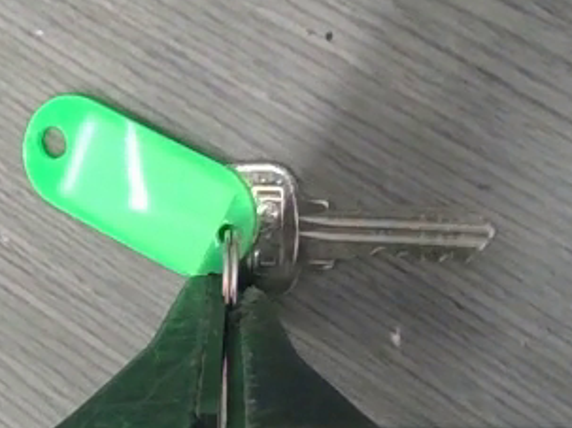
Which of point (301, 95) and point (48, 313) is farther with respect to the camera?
point (48, 313)

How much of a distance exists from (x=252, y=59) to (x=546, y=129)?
0.05m

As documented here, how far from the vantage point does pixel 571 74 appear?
0.438 ft

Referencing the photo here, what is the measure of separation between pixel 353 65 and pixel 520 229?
0.130 ft

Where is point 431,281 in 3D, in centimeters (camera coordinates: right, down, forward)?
(2.5, 1.2, 14.6)

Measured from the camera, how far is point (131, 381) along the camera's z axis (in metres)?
0.10

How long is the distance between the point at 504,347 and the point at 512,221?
23 mm

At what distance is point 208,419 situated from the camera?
87mm

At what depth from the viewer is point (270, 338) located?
0.12 meters

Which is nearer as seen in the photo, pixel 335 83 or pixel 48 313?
pixel 335 83

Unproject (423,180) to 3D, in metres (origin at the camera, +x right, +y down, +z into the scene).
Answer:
(0.024, -0.006, 0.142)

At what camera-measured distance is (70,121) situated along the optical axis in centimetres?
15.2

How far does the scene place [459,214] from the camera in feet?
0.47

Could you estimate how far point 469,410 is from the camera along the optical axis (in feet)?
0.49

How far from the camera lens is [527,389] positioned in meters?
0.15

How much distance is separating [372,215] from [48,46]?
6.9cm

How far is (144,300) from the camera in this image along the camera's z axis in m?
0.16

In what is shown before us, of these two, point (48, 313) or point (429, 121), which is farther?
point (48, 313)

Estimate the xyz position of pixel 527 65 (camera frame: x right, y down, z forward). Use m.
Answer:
(0.039, -0.024, 0.135)

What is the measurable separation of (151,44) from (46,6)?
0.88 inches
